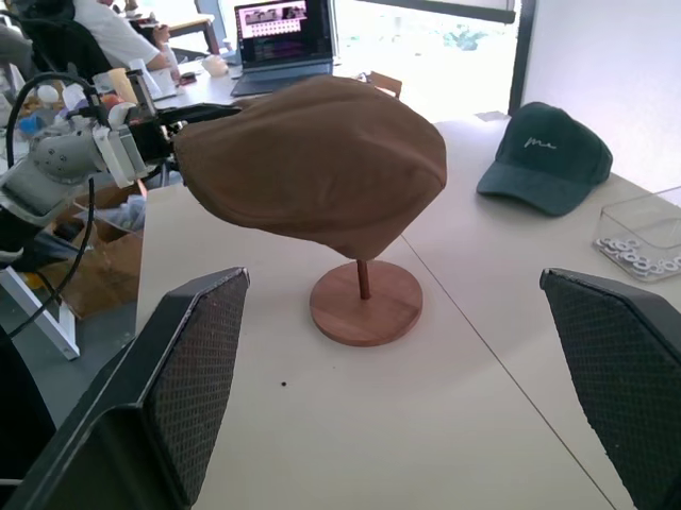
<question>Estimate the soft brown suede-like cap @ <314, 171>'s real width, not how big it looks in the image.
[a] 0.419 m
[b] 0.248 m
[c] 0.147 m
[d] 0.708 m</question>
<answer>c</answer>
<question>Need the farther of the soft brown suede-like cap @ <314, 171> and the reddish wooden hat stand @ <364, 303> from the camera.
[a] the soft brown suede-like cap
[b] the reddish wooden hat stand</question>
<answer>b</answer>
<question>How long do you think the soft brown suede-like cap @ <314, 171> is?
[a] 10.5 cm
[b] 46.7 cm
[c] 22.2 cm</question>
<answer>c</answer>
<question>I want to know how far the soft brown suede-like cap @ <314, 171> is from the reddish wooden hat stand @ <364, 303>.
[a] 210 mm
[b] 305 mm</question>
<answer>a</answer>
